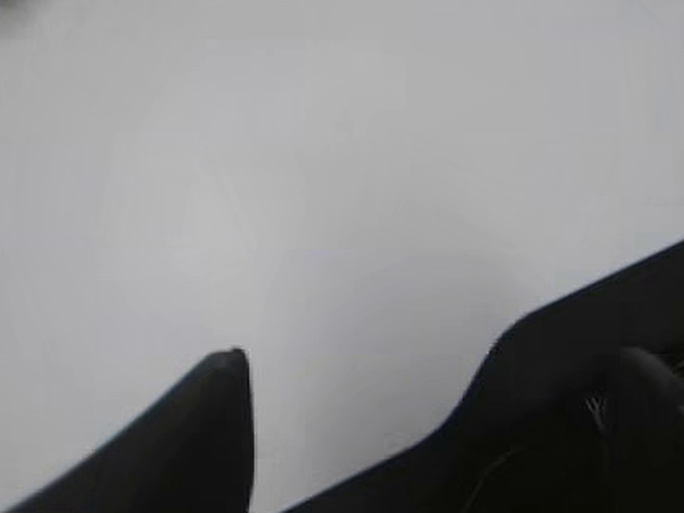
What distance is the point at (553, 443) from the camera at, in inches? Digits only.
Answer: 36.4
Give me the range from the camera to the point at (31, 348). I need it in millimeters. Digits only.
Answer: 311
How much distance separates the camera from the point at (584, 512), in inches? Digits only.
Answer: 35.1
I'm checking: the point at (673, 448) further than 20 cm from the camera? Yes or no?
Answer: no
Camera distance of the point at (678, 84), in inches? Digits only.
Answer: 12.7
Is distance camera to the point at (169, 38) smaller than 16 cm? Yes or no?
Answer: no
